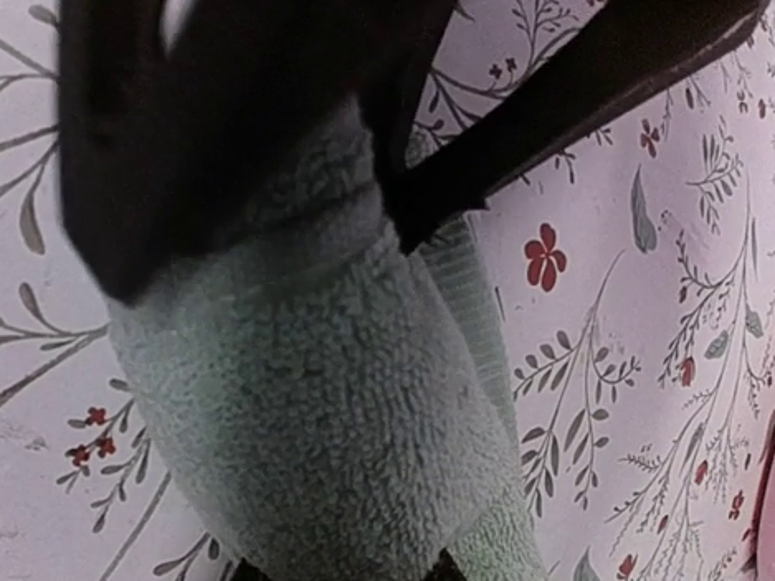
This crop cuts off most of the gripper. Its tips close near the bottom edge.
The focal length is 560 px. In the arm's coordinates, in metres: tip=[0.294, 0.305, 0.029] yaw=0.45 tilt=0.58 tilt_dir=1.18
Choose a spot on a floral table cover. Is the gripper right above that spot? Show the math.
Floral table cover: at (2, 532)
Going straight down, the gripper lands at: (345, 568)
Error right in the image ≈ -0.062 m
Error up in the image ≈ 0.005 m
Image right, in the arm's axes = (cos(yaw), sin(yaw)) = (cos(0.45), sin(0.45)) = (0.900, 0.435)
Image up, in the arm's axes = (-sin(yaw), cos(yaw)) = (-0.435, 0.900)
Move = error right * image right + error up * image up = -0.062 * (0.900, 0.435) + 0.005 * (-0.435, 0.900) = (-0.058, -0.022) m
Goal = tip + move = (0.294, 0.305) + (-0.058, -0.022) = (0.236, 0.283) m
Length of the move = sqrt((-0.058)^2 + (-0.022)^2) = 0.062 m
Lined up (within 0.02 m)? 0.062 >= 0.02, so no
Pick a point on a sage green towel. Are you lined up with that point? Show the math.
Sage green towel: at (314, 373)
Going straight down, the gripper lands at: (345, 568)
Error right in the image ≈ -0.013 m
Error up in the image ≈ 0.043 m
Image right, in the arm's axes = (cos(yaw), sin(yaw)) = (cos(0.45), sin(0.45)) = (0.900, 0.435)
Image up, in the arm's axes = (-sin(yaw), cos(yaw)) = (-0.435, 0.900)
Move = error right * image right + error up * image up = -0.013 * (0.900, 0.435) + 0.043 * (-0.435, 0.900) = (-0.030, 0.033) m
Goal = tip + move = (0.294, 0.305) + (-0.030, 0.033) = (0.264, 0.338) m
Length of the move = sqrt((-0.030)^2 + 0.033^2) = 0.045 m
Lined up (within 0.02 m)? 0.045 >= 0.02, so no
